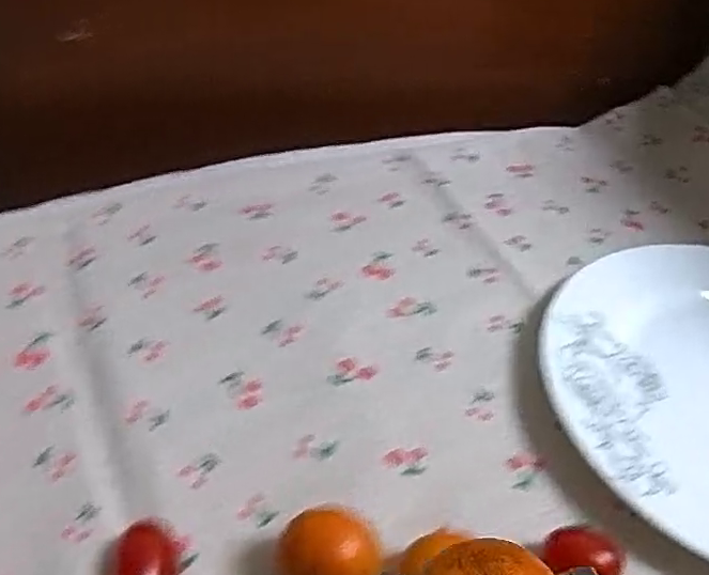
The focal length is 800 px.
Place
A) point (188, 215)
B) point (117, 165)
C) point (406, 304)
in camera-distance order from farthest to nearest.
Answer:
point (117, 165) > point (188, 215) > point (406, 304)

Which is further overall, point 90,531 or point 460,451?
point 460,451

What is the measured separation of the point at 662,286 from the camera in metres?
0.354

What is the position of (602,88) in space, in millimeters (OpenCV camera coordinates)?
(152, -130, 479)

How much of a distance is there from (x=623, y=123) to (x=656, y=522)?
0.966 feet

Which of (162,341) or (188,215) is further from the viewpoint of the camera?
(188,215)

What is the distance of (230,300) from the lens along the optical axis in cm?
32.9

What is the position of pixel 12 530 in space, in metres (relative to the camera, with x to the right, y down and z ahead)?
(-0.115, 0.074, 0.237)

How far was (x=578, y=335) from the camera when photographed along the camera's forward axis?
1.036ft

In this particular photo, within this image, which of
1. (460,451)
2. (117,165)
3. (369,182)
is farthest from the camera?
(117,165)

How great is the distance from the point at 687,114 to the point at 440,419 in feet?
0.916

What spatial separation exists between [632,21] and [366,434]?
1.054 ft

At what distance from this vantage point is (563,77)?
470mm

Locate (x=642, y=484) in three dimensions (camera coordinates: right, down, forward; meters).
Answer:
(0.098, 0.067, 0.254)

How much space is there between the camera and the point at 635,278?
0.353 m

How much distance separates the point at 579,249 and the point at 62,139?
0.927 ft

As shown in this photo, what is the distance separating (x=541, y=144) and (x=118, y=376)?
0.902 ft

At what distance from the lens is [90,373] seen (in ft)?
0.959

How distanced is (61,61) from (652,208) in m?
0.332

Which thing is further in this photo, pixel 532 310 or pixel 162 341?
pixel 532 310

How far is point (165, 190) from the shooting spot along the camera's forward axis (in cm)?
38.4

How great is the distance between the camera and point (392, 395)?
297 mm

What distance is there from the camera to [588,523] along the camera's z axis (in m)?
0.256
